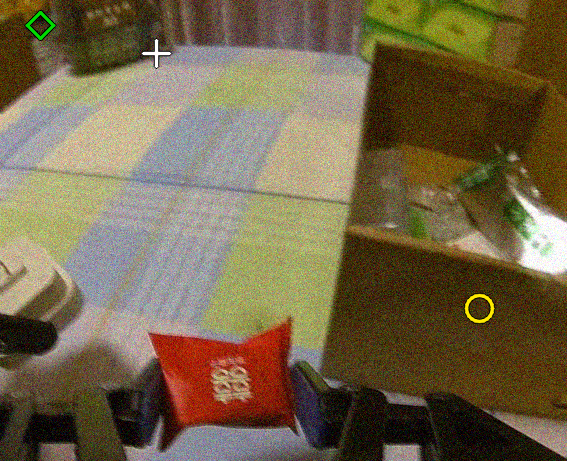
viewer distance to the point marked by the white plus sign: 74.9 centimeters
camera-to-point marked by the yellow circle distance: 18.7 centimeters
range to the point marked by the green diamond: 126.5 centimeters
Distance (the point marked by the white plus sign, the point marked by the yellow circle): 76.8 centimeters
